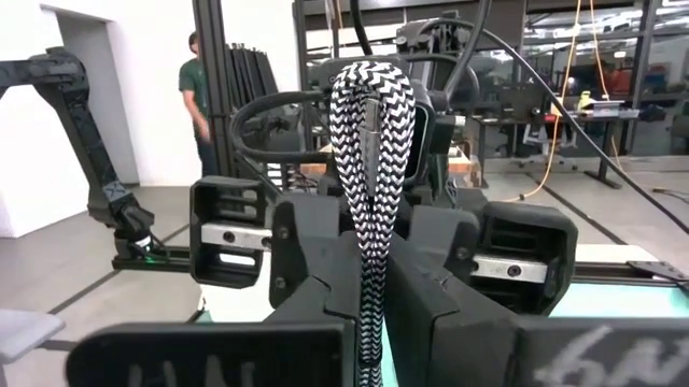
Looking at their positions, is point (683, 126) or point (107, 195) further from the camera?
point (683, 126)

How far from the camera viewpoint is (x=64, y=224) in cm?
352.7

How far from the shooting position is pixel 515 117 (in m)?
3.42

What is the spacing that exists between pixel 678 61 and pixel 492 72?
1.99 m

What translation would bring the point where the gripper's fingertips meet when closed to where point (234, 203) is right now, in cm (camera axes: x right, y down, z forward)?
(-6.9, -1.2, 8.0)

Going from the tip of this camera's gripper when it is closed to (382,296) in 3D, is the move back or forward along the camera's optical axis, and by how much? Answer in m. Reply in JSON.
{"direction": "back", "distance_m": 0.018}

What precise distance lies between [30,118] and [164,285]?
7.496ft

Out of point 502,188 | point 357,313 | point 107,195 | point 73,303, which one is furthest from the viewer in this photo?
point 502,188

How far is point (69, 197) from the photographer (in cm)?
353.3

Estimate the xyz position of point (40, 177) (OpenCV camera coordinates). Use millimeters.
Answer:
(-2849, -121, 3262)

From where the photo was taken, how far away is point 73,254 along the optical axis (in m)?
2.82

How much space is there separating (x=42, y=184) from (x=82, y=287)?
1.65m

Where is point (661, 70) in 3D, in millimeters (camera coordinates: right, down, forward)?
(3468, -1309, 3765)

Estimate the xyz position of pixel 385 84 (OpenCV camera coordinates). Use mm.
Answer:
(10, -25, 81)

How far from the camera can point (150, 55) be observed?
386.6 centimetres

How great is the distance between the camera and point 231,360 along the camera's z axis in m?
0.03

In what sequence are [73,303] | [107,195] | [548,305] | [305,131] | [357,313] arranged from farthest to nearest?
[73,303] > [305,131] > [107,195] > [548,305] > [357,313]

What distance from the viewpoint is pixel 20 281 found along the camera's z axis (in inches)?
95.68

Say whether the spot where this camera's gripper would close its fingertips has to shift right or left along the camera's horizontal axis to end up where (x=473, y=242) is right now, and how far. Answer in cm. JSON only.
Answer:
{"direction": "right", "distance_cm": 4.8}

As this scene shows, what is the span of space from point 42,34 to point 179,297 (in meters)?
3.03

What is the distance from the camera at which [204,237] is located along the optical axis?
7.44 inches

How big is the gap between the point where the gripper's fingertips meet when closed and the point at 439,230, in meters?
0.06

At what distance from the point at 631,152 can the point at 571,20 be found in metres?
1.76

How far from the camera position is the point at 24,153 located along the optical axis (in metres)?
3.12

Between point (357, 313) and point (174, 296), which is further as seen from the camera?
point (174, 296)

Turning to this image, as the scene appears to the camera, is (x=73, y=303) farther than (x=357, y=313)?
Yes

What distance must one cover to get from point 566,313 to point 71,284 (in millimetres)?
2874
